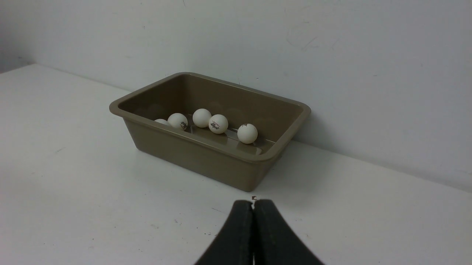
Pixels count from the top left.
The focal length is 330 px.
What is the depth value of the table tennis ball located at (218, 120), in m?
=> 0.672 meters
I'm curious how wide the table tennis ball located at (218, 120) is. (Unit: m)
=> 0.040 meters
